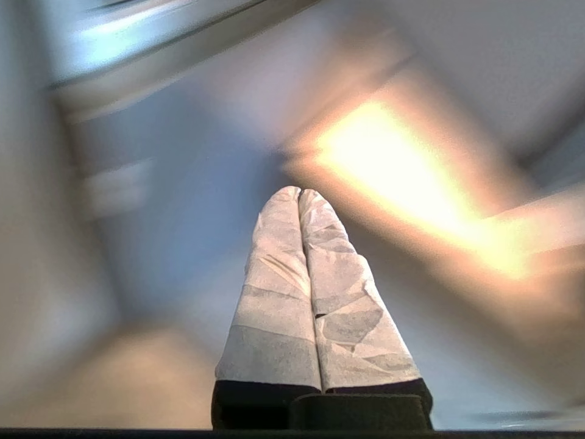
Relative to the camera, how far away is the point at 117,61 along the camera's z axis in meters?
0.49

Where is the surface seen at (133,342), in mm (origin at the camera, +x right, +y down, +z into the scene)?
(-439, 339, 1059)

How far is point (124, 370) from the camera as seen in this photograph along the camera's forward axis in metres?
1.01

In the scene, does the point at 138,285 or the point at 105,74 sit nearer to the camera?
the point at 105,74

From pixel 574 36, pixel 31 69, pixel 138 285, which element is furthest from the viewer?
pixel 138 285

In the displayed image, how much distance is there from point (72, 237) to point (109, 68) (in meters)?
0.35

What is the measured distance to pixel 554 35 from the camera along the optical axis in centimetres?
64.6

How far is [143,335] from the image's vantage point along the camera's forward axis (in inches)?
42.44

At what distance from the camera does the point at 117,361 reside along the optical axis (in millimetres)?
1015

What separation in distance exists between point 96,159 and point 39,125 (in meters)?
0.10

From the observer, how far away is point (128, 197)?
0.68 metres

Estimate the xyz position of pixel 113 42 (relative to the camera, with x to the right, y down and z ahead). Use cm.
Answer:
(-21.8, -21.5, 46.7)

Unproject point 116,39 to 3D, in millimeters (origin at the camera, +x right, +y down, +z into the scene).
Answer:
(-214, -219, 468)

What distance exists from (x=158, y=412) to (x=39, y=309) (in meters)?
0.43

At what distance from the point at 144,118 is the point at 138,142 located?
0.152 feet

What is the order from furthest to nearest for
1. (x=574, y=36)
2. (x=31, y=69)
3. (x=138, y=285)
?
(x=138, y=285), (x=574, y=36), (x=31, y=69)

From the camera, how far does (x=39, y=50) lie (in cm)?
42.7

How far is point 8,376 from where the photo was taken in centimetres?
78.7

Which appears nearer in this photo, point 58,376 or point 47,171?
point 47,171

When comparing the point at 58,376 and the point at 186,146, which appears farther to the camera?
the point at 58,376

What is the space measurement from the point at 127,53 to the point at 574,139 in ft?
2.58

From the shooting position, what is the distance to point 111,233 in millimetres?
733

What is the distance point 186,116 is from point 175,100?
3.5cm
